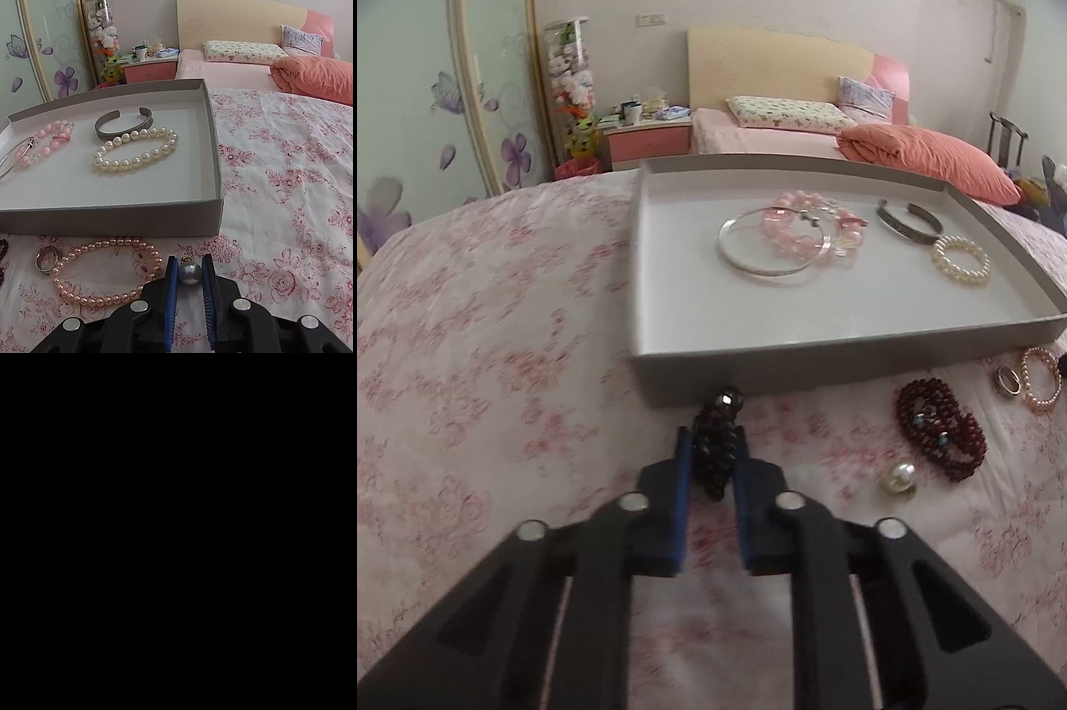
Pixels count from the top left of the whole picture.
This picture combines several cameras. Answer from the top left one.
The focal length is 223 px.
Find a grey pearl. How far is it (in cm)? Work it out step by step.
Position in the image: (190, 272)
Endpoints: (189, 285), (190, 258)
Span in pixels = sqrt((190 - 189)^2 + (285 - 258)^2) = 27 px
Real span ≈ 1.5 cm
Depth = focal length * real span / span in pixels = 223 * 1.5 / 27 = 12.4 cm
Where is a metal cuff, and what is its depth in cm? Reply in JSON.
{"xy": [121, 125], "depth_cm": 23.6}
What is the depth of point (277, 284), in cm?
11.7
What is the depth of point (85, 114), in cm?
26.3
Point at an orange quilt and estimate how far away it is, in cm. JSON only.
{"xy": [333, 79], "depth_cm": 74.0}
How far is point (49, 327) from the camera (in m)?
0.102
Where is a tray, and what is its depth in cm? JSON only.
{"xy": [82, 222], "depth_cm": 12.6}
